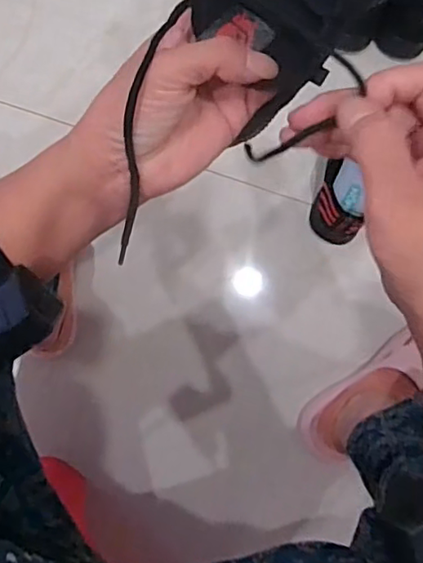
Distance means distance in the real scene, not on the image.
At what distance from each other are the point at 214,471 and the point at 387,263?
63.9cm

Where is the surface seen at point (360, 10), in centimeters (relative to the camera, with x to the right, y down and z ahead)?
(7.7, -13.9, 27.9)

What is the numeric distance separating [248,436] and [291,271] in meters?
0.222

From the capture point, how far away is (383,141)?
242 millimetres

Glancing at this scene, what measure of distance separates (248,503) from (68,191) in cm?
65.6

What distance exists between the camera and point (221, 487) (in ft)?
2.784

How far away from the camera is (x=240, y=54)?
259 millimetres

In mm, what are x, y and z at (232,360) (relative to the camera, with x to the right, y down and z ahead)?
(25, 95, 848)

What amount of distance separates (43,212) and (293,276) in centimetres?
58.6

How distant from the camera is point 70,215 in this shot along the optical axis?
294 millimetres

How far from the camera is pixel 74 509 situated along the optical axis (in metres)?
0.817

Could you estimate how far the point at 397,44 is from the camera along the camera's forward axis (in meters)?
0.841

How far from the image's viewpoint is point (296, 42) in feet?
0.909

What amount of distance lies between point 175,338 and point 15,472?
40.0cm

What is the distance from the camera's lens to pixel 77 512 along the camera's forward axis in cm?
81.7

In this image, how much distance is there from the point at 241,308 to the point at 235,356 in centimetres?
6.4

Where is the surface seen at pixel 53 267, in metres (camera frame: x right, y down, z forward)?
(-0.084, -0.009, 0.307)

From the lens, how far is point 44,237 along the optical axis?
0.963ft
